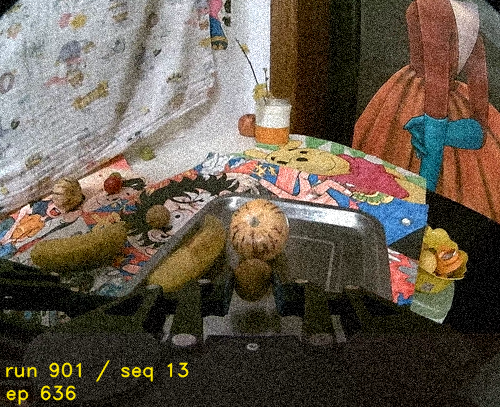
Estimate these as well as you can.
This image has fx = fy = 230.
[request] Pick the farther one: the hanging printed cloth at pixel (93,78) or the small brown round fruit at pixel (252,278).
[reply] The hanging printed cloth is further away.
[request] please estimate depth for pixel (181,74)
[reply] It's roughly 39.0 centimetres from the lens.
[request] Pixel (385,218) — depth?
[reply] About 23.7 centimetres from the camera.
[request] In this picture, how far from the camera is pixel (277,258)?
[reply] The depth is 21.2 centimetres.
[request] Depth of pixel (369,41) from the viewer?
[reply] I'd estimate 47.2 centimetres.
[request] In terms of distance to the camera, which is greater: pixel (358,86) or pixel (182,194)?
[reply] pixel (358,86)
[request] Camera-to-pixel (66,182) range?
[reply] Pixel (66,182) sits about 26.4 centimetres away.
